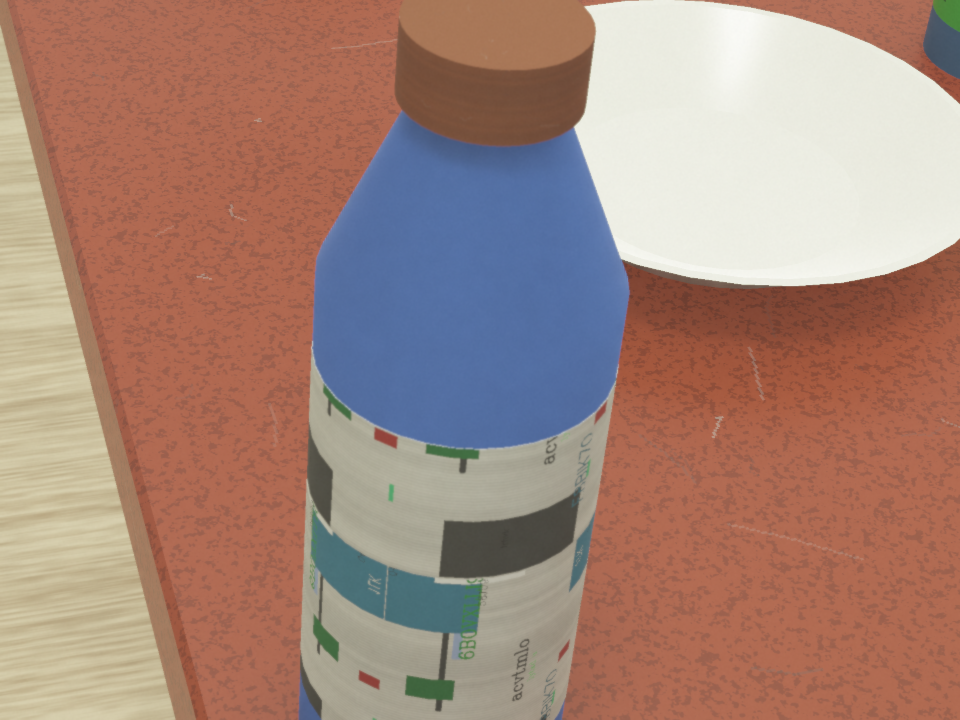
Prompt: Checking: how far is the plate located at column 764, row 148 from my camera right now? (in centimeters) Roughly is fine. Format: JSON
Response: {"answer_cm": 57}

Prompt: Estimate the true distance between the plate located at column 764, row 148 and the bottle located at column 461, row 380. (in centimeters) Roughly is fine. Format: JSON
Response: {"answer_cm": 28}

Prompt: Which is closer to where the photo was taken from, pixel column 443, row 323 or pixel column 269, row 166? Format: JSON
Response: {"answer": "pixel column 443, row 323"}

